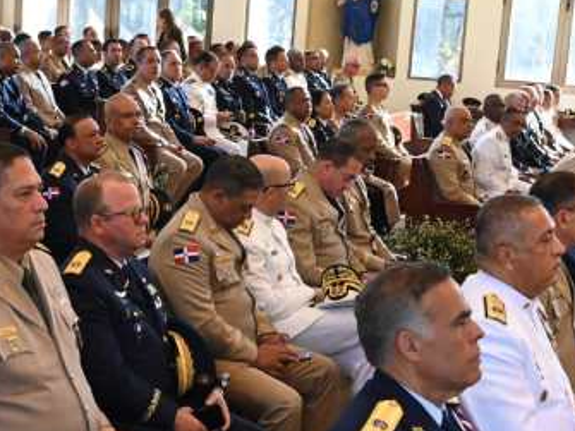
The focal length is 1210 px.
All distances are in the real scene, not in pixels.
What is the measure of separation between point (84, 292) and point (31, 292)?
1.13ft

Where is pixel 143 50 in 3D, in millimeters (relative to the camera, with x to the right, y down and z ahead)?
(-1123, -1281, 9431)

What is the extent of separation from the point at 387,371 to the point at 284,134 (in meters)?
6.23

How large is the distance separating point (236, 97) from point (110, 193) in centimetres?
804

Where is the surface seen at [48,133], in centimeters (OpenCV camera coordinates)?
(-181, -63, 913)

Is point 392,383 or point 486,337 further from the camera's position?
point 486,337

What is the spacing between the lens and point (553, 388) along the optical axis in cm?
306

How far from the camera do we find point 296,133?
8.50 m

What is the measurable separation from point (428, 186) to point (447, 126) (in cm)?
41

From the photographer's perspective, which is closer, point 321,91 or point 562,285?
point 562,285

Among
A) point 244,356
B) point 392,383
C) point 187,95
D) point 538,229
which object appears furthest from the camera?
point 187,95

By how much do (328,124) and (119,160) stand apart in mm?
3539

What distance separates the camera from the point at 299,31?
14.8 meters

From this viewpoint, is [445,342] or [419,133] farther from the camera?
[419,133]

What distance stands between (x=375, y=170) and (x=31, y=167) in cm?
617

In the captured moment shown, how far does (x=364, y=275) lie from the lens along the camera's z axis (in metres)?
5.32

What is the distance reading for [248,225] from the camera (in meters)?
4.40

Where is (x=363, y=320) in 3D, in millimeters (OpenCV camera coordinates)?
(145, 202, 2335)

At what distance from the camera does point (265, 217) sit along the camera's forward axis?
453 centimetres

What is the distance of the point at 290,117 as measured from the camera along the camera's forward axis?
8.66m

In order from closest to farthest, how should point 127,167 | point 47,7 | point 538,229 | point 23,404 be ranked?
point 23,404, point 538,229, point 127,167, point 47,7

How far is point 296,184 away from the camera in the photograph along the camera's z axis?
5.15 metres

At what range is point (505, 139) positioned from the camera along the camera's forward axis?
8.37 m
